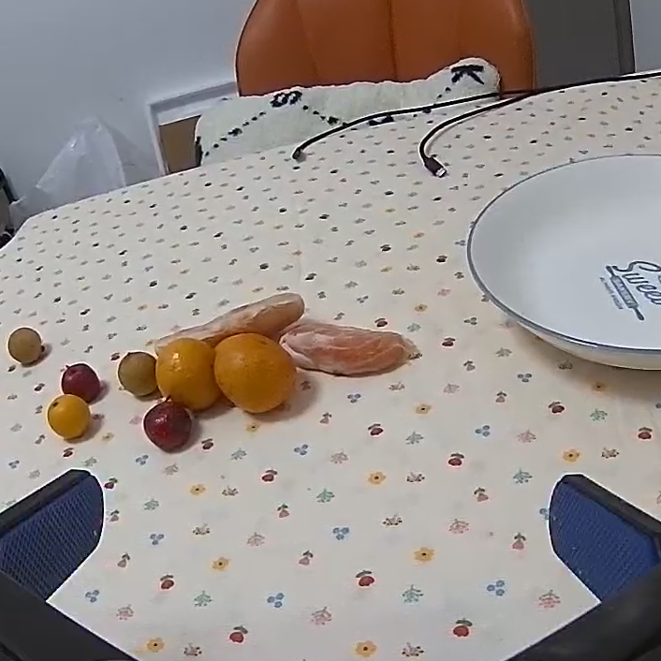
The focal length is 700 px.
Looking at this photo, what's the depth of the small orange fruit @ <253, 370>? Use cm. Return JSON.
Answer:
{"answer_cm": 35}
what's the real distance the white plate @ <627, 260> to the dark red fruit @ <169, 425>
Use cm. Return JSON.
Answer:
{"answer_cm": 28}
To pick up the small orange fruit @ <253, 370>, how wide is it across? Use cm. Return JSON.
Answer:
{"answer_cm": 5}
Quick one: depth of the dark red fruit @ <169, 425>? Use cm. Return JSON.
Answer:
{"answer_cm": 36}
